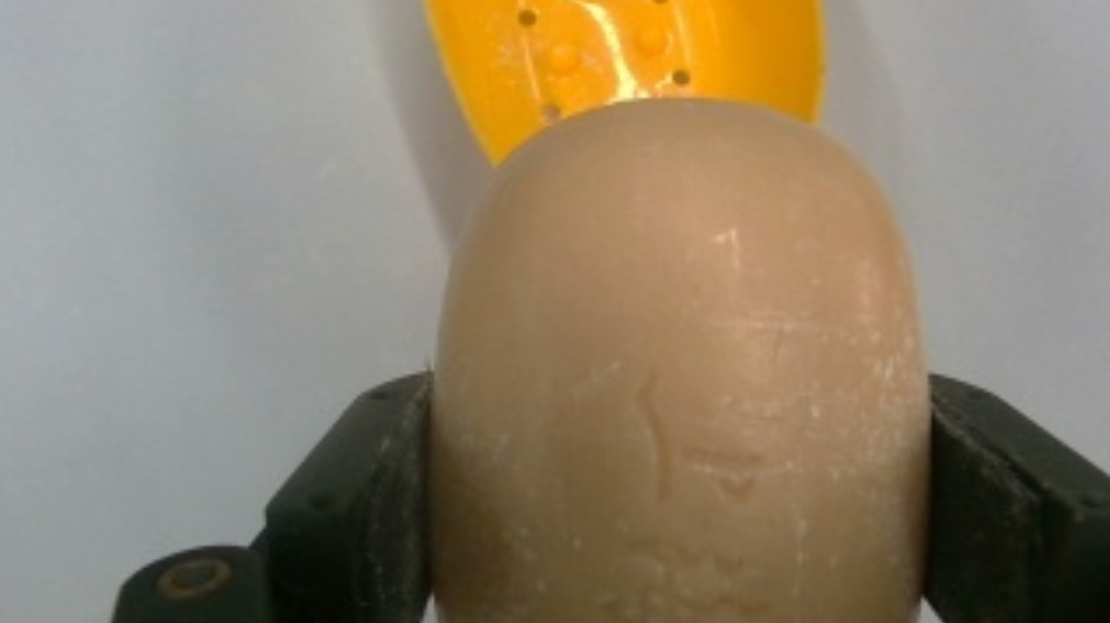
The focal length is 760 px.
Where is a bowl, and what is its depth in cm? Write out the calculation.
Location: (628, 40)
Edge pixels: (446, 66), (824, 66)
Apparent size = 824 − 446 = 378 px
True size ≈ 8.2 cm
Distance = focal length × true size / apparent size = 760 × 8.2 / 378 = 16.5 cm
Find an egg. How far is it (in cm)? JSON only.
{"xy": [681, 460], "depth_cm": 7.0}
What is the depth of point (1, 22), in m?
0.198
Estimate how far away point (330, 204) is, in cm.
19.4
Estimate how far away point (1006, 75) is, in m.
0.202
